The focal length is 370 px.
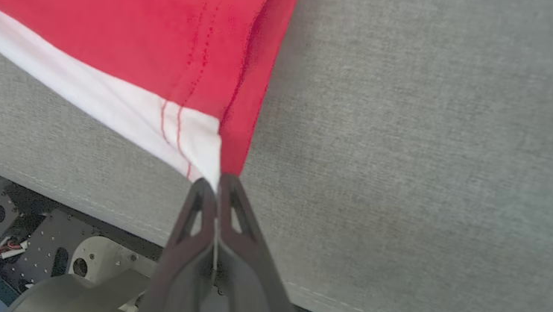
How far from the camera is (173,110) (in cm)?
13.0

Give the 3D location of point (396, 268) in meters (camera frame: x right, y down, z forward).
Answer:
(0.039, 0.037, 0.137)

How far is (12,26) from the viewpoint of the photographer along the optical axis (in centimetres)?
14.3

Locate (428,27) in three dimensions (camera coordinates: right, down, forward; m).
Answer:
(0.047, -0.040, 0.122)

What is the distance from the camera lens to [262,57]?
12.6 cm

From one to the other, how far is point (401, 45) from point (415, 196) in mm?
49

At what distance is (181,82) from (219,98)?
1.6 centimetres

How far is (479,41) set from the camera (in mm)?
120

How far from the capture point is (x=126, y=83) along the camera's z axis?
134mm

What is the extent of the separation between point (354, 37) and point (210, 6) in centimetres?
5.0

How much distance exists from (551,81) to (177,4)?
0.393 ft

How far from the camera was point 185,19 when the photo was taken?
0.421 feet

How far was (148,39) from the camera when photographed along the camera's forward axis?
13.3 centimetres

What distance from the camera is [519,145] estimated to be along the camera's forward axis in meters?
0.121

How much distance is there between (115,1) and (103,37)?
15 millimetres

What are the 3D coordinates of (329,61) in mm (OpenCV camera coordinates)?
(18, -33, 131)

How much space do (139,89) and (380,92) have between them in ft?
0.280

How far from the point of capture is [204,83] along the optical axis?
12.9 centimetres
